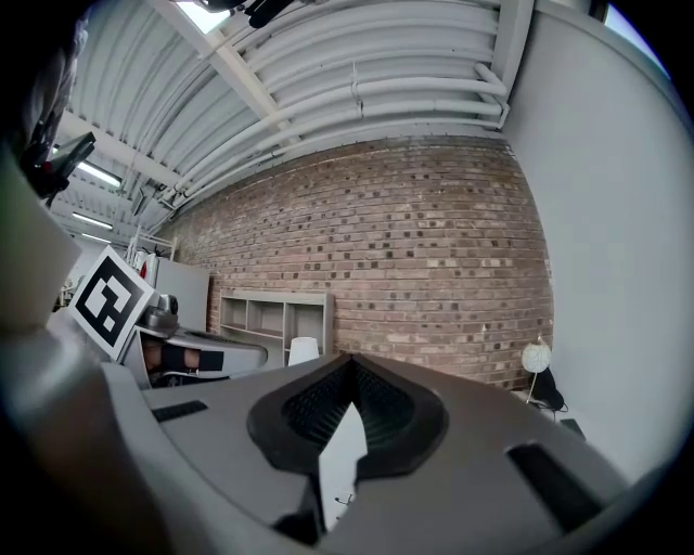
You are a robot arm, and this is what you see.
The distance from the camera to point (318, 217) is 111 cm.
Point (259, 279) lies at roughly 117 cm from the camera.
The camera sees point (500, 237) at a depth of 77 cm.
